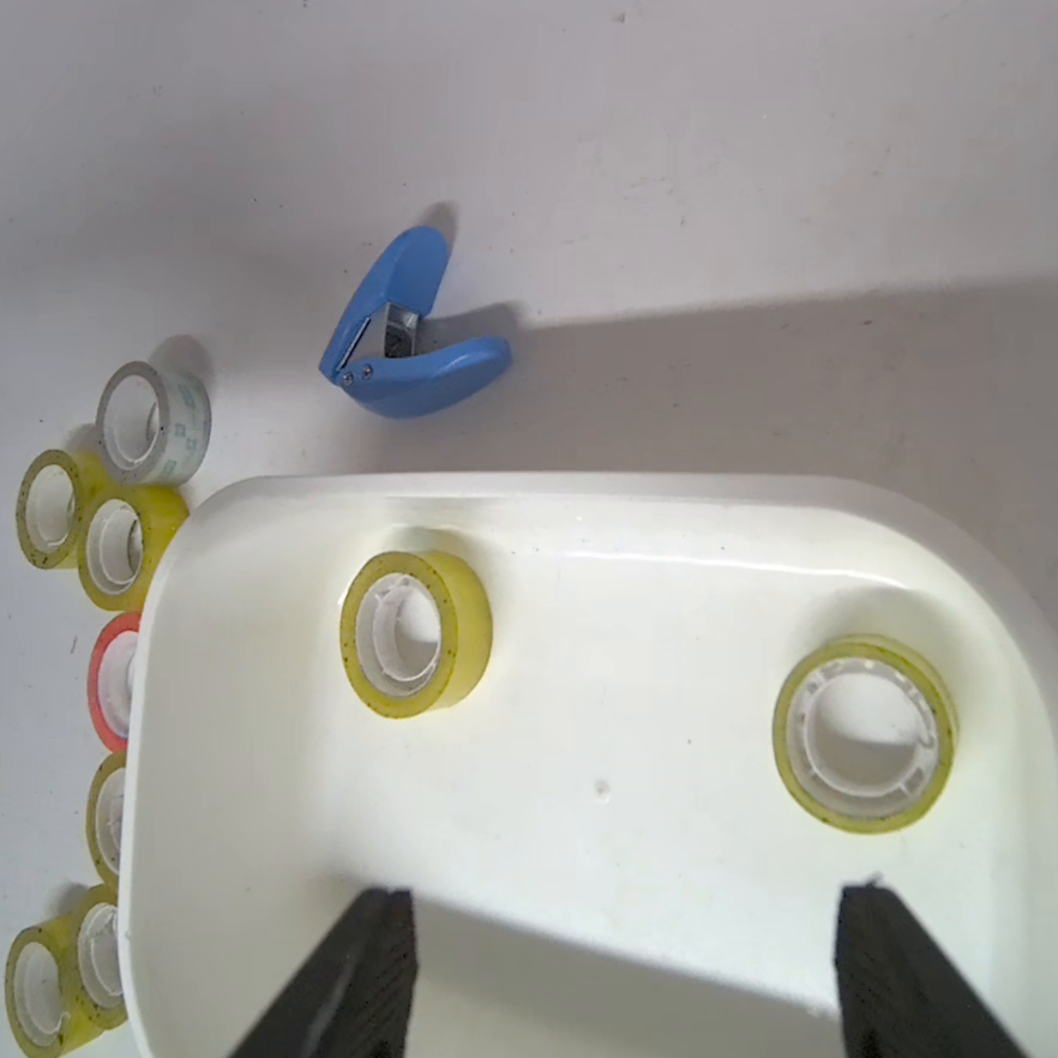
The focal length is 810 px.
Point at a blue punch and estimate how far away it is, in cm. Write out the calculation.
Position in the image: (402, 382)
Opposite edges: (365, 275), (444, 407)
Size in the image = sqrt((444 - 365)**2 + (407 - 275)**2) = 154 px
Real size ~ 4.8 cm
Depth = focal length * real size / size in the image = 810 * 4.8 / 154 = 25.2 cm
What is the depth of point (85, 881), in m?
0.339
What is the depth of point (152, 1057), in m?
0.220
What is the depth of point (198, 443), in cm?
32.7
